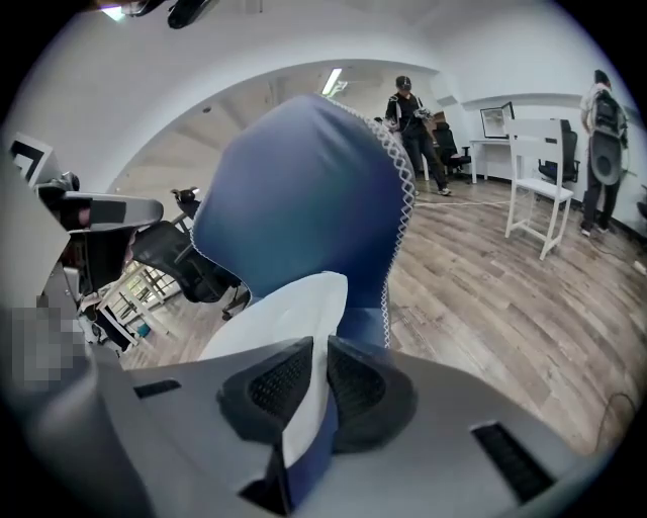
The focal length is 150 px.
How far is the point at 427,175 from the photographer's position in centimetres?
246.9

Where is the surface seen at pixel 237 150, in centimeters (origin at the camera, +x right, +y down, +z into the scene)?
(-15.6, -19.7, 21.5)

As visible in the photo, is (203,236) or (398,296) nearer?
(203,236)

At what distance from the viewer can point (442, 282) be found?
68.9 centimetres

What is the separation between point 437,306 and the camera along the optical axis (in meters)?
0.602

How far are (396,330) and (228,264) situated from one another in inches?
26.72

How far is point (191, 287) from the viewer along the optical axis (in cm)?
66.4

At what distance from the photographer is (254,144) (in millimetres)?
195

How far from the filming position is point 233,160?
22.5 cm

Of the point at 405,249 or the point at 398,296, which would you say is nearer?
the point at 398,296

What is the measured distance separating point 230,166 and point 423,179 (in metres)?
3.614

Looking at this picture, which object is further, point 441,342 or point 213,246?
point 441,342

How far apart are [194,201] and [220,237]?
1.452 m

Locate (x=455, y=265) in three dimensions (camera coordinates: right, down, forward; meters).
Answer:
(0.783, 0.033, 0.737)

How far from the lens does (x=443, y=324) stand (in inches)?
20.59

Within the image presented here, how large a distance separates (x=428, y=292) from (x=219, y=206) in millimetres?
899

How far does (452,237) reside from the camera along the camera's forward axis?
94.3cm

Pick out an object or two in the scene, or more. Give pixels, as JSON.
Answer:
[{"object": "cushion", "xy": [284, 314]}, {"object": "white chair", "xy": [536, 153]}]
